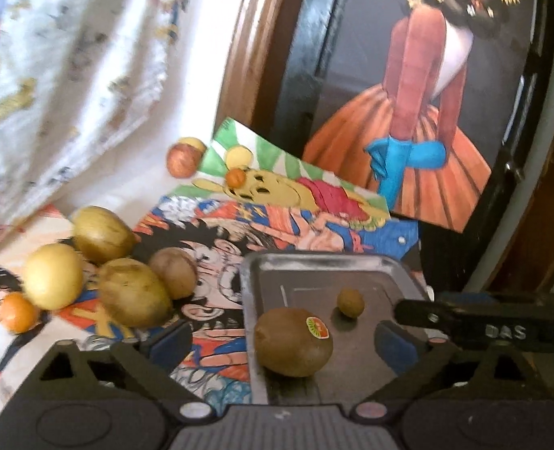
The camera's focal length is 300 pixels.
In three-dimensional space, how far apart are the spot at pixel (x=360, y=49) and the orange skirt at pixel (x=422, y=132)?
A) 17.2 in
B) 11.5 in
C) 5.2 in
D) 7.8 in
B
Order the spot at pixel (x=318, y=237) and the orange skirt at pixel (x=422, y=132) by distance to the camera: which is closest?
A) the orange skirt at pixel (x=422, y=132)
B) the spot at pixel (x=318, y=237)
B
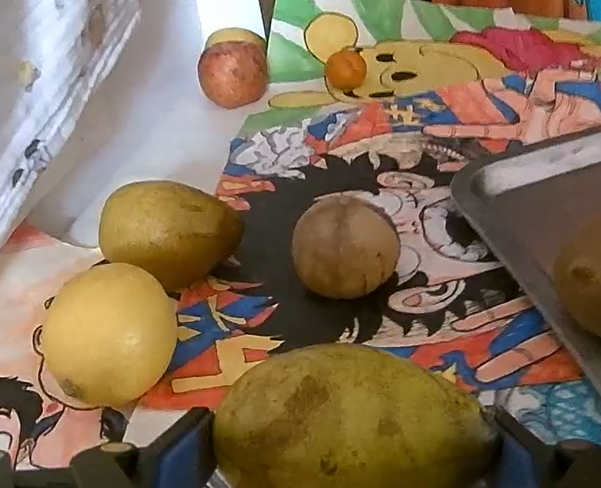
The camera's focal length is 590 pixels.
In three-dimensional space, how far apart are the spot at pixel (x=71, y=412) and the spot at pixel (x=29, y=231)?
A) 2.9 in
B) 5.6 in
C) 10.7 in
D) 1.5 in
B
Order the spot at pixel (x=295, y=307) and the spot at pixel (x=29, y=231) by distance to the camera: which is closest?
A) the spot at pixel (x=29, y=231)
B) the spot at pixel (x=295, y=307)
B
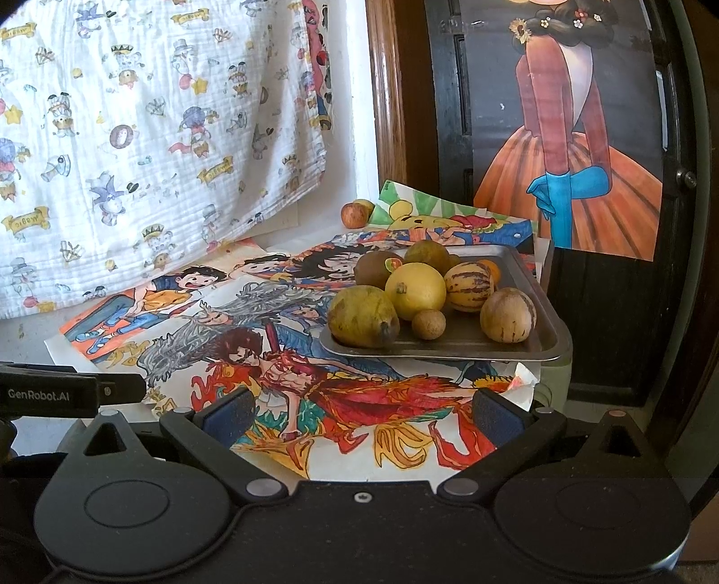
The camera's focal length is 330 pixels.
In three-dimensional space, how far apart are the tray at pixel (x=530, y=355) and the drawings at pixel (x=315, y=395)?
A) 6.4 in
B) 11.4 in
A
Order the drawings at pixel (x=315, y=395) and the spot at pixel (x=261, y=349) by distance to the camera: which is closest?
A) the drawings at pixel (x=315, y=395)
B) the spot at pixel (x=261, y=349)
A
